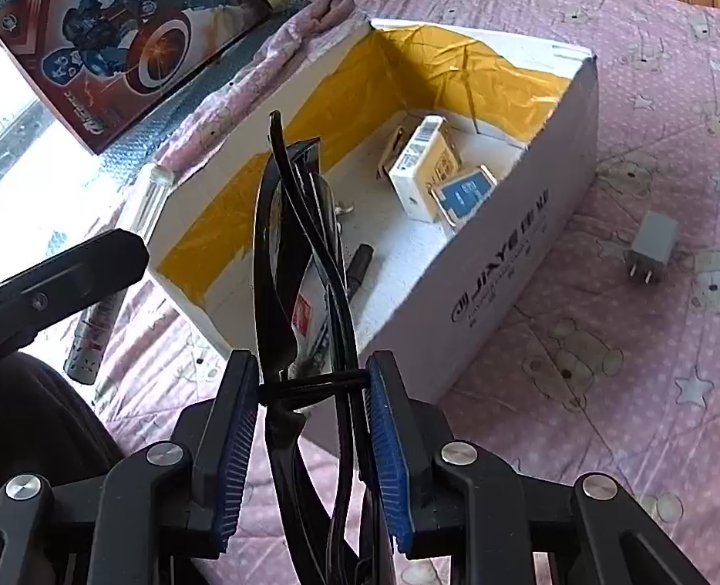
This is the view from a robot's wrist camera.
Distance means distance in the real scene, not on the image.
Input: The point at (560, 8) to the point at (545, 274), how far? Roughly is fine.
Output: The real-world distance between the point at (560, 8) and the point at (545, 274) is approximately 0.42 metres.
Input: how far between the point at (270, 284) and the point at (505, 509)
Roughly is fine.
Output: Measured point to point, the point at (270, 284) and the point at (505, 509) are 0.08 metres apart.
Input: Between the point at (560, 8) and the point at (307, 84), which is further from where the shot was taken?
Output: Looking at the point at (307, 84) and the point at (560, 8), the one further back is the point at (560, 8).
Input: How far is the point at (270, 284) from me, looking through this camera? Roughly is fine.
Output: The point at (270, 284) sits 0.12 metres from the camera.
